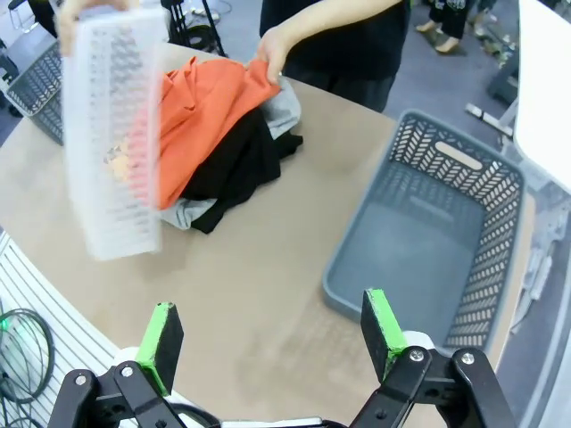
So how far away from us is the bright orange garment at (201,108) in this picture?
419 millimeters.
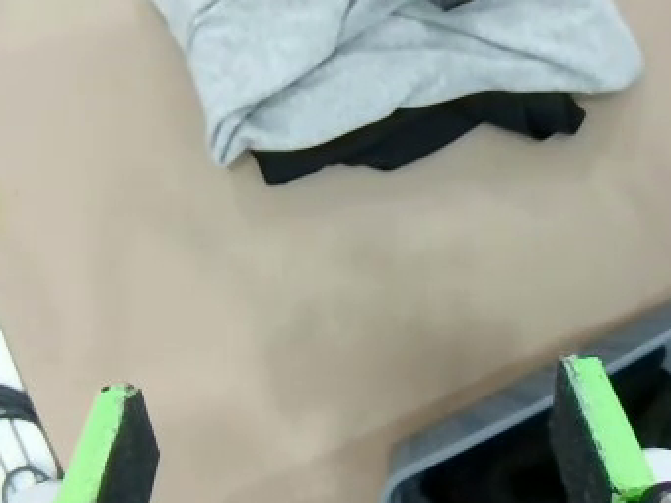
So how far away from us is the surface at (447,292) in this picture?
500 millimeters.
